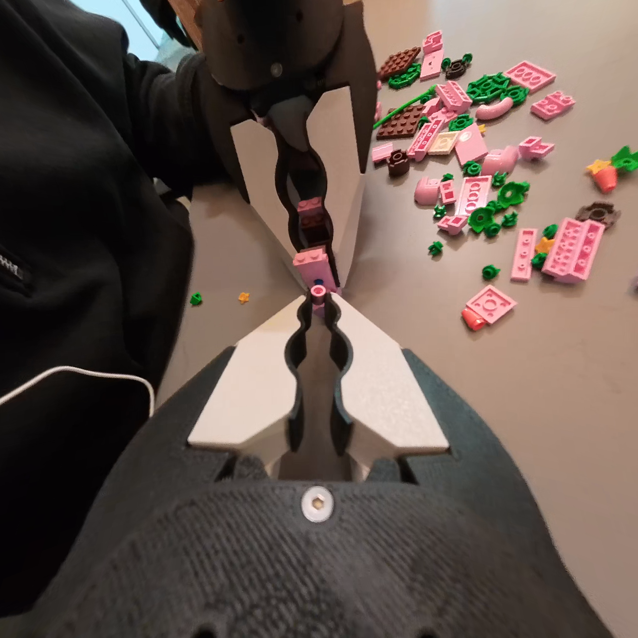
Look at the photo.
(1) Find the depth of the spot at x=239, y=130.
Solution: 148 millimeters
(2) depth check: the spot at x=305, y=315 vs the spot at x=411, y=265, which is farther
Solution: the spot at x=411, y=265
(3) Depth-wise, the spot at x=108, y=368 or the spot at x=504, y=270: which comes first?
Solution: the spot at x=504, y=270
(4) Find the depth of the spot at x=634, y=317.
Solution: 118 millimeters
